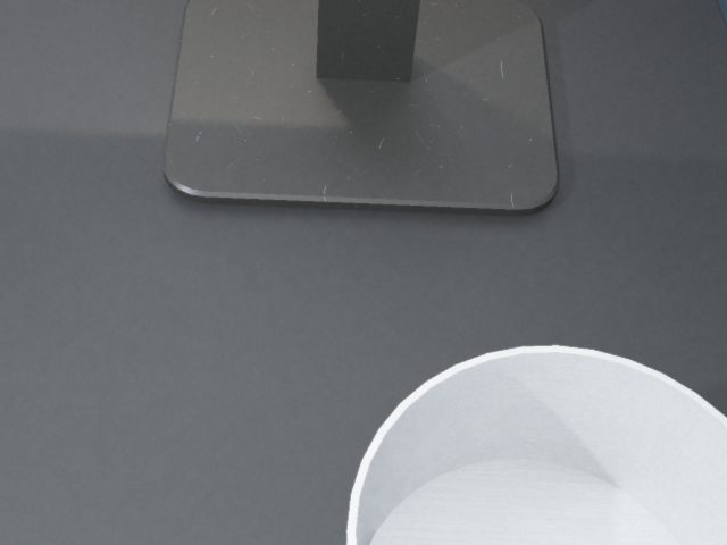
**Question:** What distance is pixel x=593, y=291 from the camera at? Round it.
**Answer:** 63 cm, roughly.

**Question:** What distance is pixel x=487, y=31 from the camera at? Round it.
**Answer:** 73 cm, roughly.

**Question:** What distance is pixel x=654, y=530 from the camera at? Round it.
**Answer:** 55 cm, roughly.

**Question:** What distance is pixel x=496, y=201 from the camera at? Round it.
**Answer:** 65 cm, roughly.

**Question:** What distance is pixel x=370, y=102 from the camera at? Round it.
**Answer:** 69 cm, roughly.

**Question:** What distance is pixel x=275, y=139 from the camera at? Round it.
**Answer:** 67 cm, roughly.

